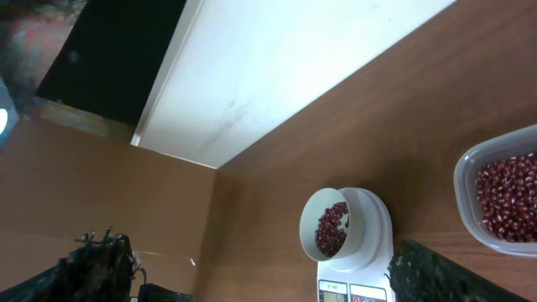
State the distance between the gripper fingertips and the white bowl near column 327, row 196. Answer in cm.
40.6
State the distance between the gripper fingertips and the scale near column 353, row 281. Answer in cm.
40.8
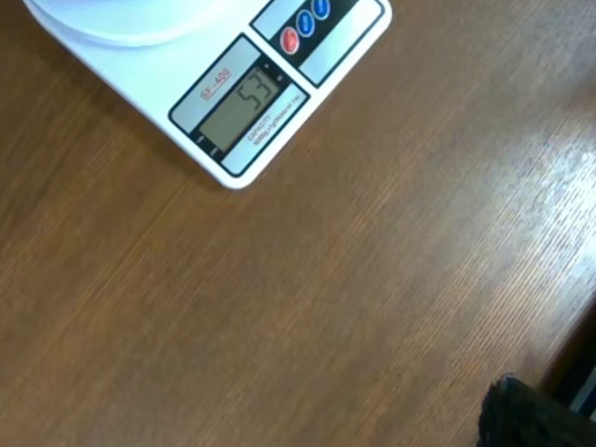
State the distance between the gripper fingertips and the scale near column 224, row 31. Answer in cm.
25.5
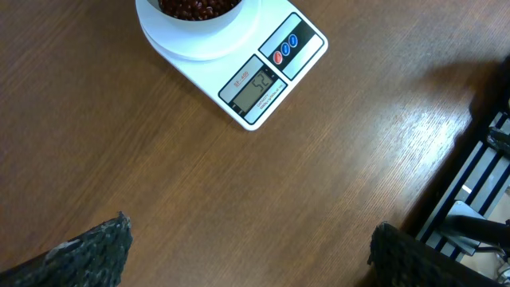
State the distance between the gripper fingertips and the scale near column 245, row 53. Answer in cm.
25.5
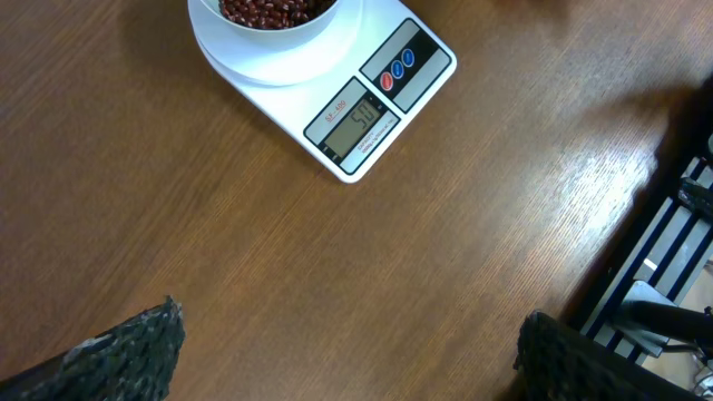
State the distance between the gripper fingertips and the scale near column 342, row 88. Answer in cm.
24.9
